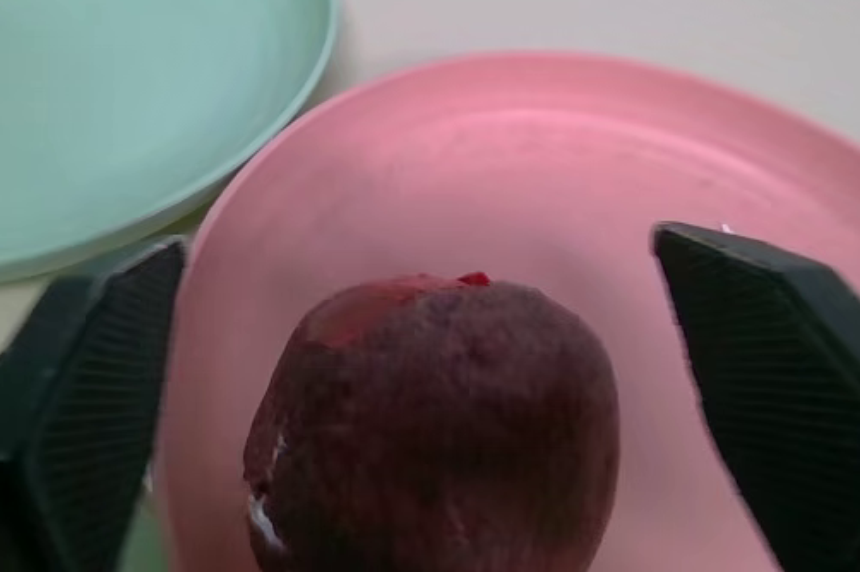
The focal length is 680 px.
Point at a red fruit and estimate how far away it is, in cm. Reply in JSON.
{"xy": [435, 451], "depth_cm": 8.7}
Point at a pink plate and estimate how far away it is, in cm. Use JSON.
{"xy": [634, 182], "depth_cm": 19.2}
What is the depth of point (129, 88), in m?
0.206
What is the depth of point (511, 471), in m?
0.088
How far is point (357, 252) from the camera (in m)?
0.166
